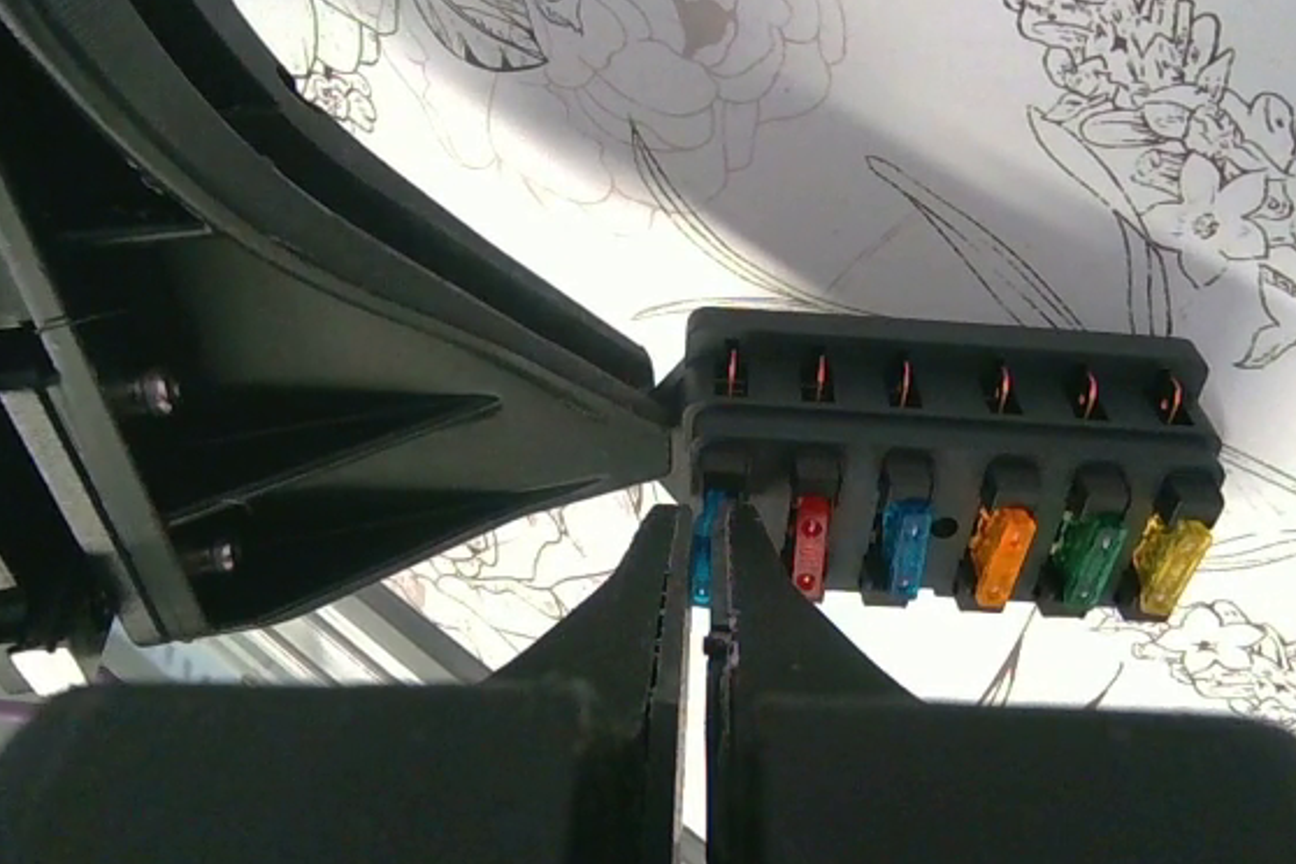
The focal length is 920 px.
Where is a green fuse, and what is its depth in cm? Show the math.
Position in the image: (1092, 542)
Edge pixels: (1055, 563), (1122, 563)
Size in the image = 1122 - 1055 = 67 px
Physical size ≈ 1.1 cm
Depth = focal length · physical size / size in the image = 920 · 1.1 / 67 = 15.1 cm
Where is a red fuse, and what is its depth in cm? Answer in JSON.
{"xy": [809, 546], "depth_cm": 15.1}
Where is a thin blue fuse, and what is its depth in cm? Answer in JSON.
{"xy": [700, 570], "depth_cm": 11.5}
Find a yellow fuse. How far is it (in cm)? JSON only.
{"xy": [1171, 553], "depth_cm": 15.1}
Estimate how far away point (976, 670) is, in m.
0.23
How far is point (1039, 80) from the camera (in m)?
0.17
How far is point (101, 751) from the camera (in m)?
0.03
